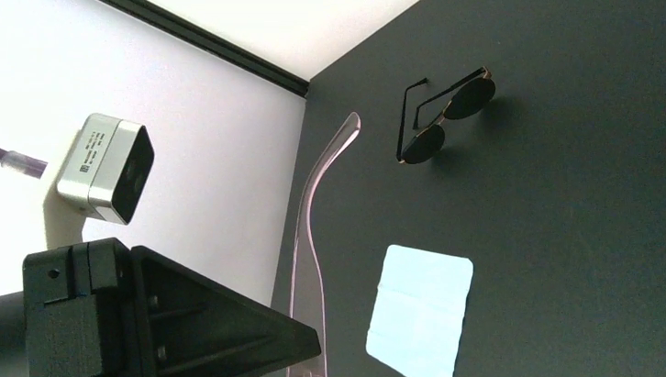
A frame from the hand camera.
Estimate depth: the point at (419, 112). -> 21.6 in
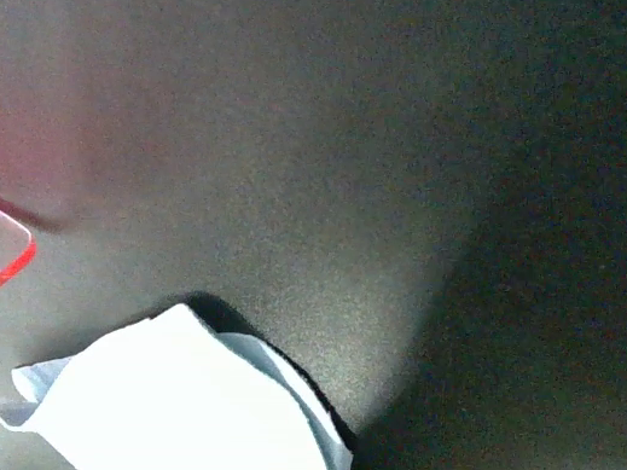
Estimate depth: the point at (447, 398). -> 2.8 in
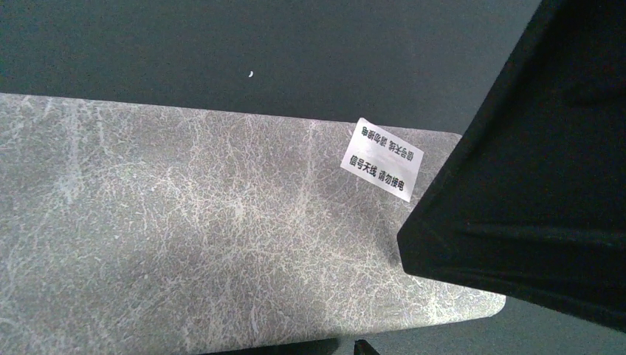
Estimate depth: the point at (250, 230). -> 3.4 in
